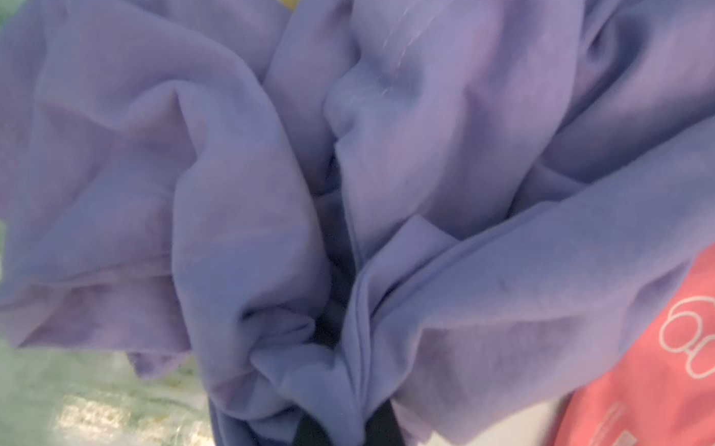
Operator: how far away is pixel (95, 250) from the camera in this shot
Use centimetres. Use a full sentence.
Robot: In camera coordinates, pixel (95, 250) has a depth of 9.7 cm.
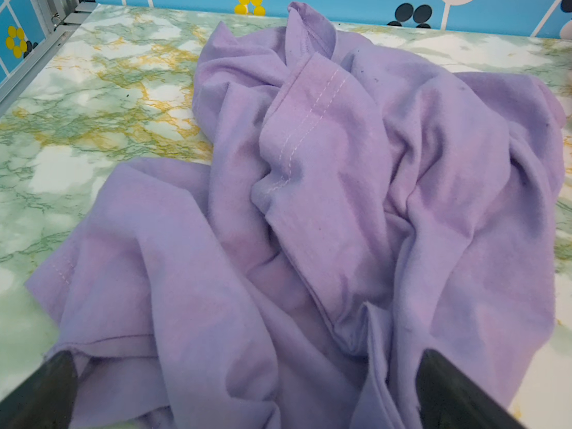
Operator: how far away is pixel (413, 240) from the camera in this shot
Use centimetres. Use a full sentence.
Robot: In camera coordinates, pixel (413, 240) has a depth of 17.7 cm.
